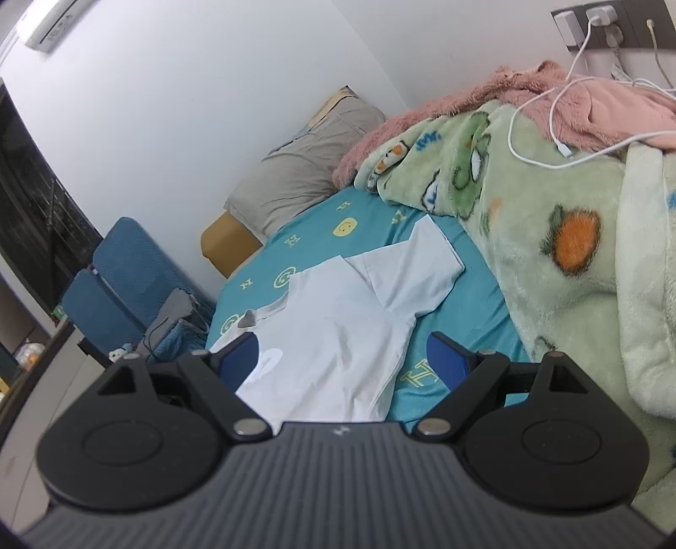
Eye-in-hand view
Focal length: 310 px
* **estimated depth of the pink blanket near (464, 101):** 52.7 centimeters
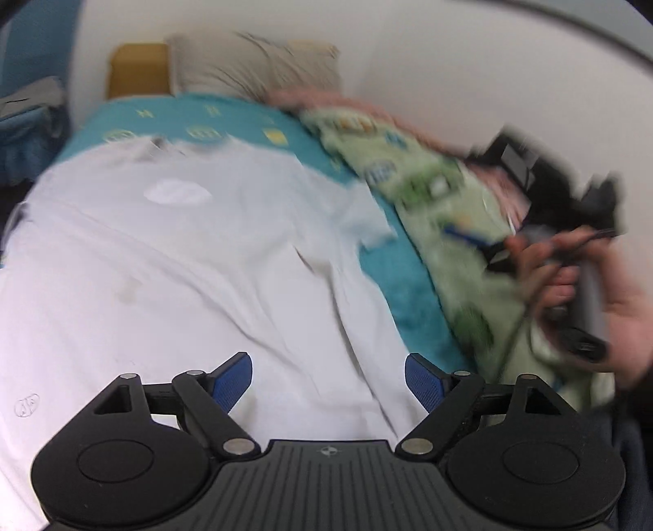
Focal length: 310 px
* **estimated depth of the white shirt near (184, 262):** 30.0 centimeters
